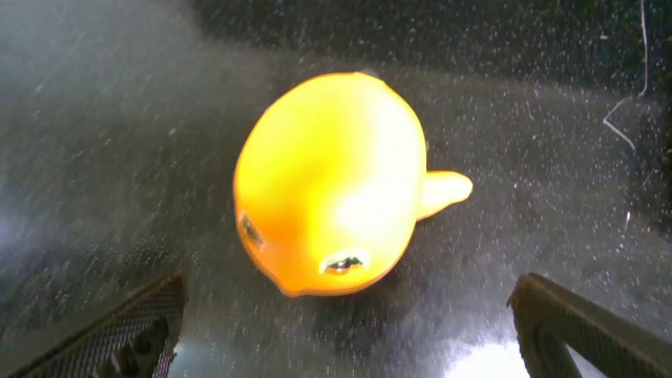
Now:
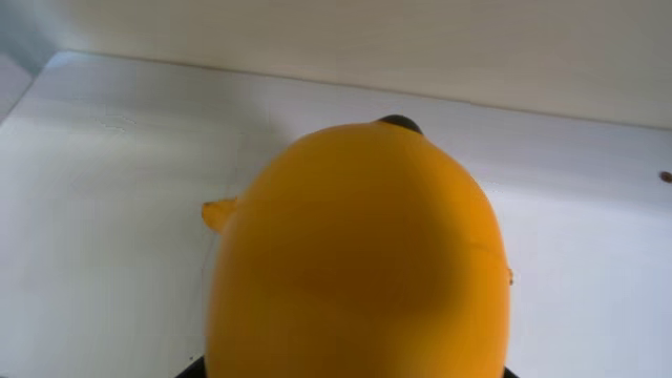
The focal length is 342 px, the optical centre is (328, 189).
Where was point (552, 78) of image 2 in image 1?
out of view
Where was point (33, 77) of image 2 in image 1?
out of view
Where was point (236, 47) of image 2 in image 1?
out of view
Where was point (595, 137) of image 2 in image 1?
out of view
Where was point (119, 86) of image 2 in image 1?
out of view
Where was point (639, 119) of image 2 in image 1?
out of view
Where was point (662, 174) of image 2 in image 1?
out of view
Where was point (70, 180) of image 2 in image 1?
out of view
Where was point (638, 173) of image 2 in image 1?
out of view
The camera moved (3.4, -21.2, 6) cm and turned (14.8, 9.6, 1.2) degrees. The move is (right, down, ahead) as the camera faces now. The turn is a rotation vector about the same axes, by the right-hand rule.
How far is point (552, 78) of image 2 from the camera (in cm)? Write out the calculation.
Match in image 1: out of view, so can't triangulate
Depth ~ 19.4 cm
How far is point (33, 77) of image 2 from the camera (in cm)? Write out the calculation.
Match in image 1: out of view, so can't triangulate
Depth ~ 23.0 cm
